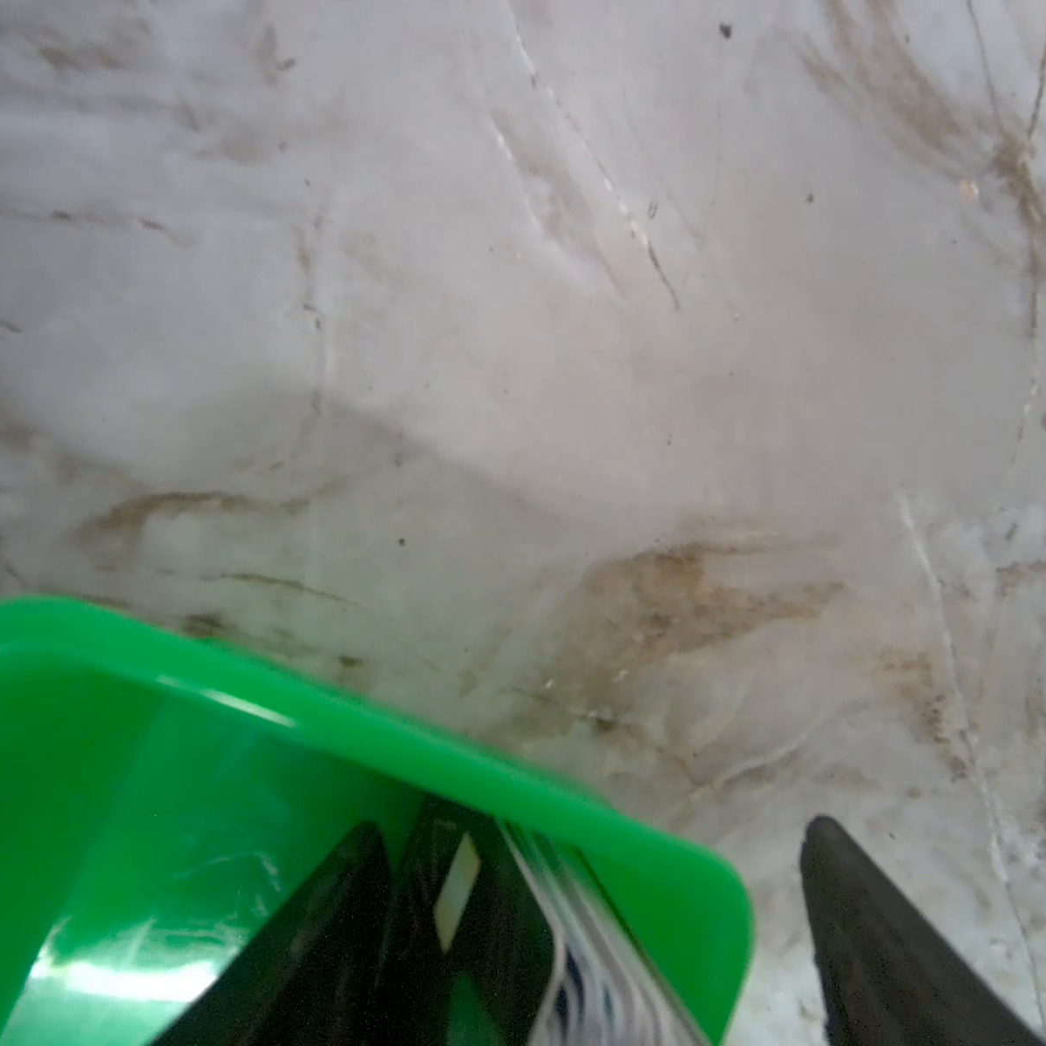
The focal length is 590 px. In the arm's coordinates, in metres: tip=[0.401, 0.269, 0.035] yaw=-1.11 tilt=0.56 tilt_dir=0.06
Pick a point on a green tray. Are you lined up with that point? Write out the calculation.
Green tray: pixel (143, 825)
Spot straight below the gripper: (582, 812)
Gap right in the picture ≈ -0.071 m
Gap up in the picture ≈ 0.005 m, ignoring height (the point only appears below the landing spot because of the viewpoint)
Picture right, in the arm's axes = (cos(yaw), sin(yaw)) = (cos(-1.11), sin(-1.11)) = (0.445, -0.896)
Picture up, in the arm's axes = (-sin(yaw), cos(yaw)) = (0.896, 0.445)
Move = gap right · picture right + gap up · picture up = -0.071 · (0.445, -0.896) + 0.005 · (0.896, 0.445) = (-0.027, 0.066) m
Goal = tip + move = (0.401, 0.269) + (-0.027, 0.066) = (0.374, 0.335) m
Distance to move = √((-0.027)² + 0.066²) = 0.071 m
Lined up (within 0.02 m)? 0.071 ≥ 0.02, so no
